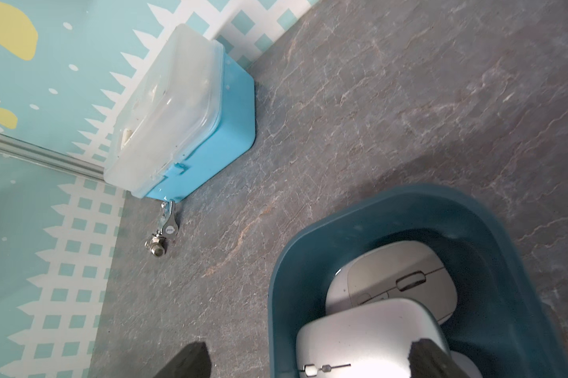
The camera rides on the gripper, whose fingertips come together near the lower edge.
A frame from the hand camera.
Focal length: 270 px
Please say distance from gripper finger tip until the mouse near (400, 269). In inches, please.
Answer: 4.3 inches
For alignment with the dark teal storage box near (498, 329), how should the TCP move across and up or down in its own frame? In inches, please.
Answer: right 4.5 inches, down 1.8 inches
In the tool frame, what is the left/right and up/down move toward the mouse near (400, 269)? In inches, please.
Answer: right 2.4 inches, down 1.1 inches
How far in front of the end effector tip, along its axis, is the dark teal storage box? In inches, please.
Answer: 2.1 inches
